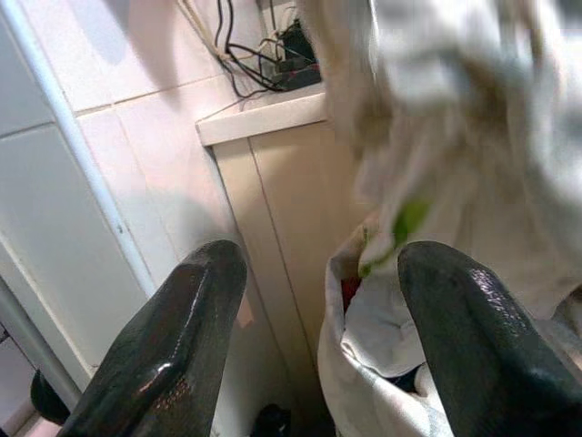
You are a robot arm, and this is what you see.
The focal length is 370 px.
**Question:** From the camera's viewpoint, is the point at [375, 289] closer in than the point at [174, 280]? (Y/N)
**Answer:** N.

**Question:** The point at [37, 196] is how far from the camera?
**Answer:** 13.1 inches.

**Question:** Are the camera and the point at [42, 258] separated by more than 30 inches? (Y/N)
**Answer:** N.

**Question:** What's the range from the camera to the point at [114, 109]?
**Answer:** 13.8 inches.

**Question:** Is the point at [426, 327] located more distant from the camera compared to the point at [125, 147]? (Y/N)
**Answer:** N.

